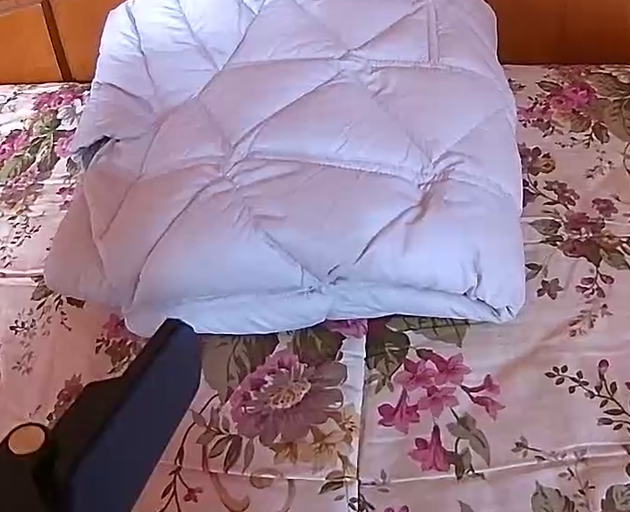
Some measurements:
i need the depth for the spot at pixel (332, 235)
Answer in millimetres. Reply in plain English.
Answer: From the look of it, the spot at pixel (332, 235) is 252 mm from the camera.
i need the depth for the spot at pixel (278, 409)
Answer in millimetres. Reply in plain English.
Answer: From the look of it, the spot at pixel (278, 409) is 274 mm from the camera.
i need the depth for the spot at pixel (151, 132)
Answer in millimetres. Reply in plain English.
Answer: From the look of it, the spot at pixel (151, 132) is 319 mm from the camera.
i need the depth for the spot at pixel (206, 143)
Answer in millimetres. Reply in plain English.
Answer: From the look of it, the spot at pixel (206, 143) is 293 mm from the camera.
